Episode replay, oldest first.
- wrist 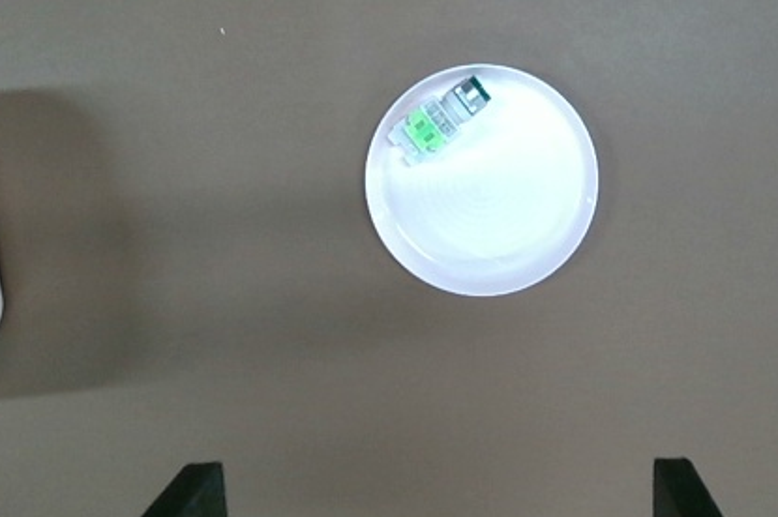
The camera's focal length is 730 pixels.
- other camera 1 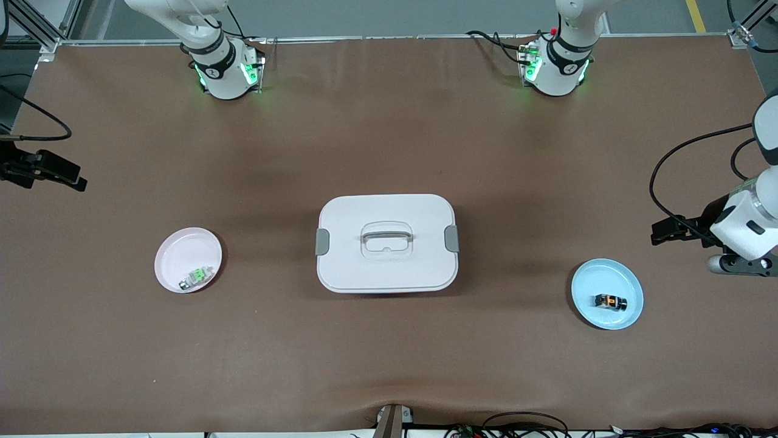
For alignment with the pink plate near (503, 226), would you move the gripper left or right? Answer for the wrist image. right
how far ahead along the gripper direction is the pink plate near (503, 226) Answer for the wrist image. roughly 0.43 m
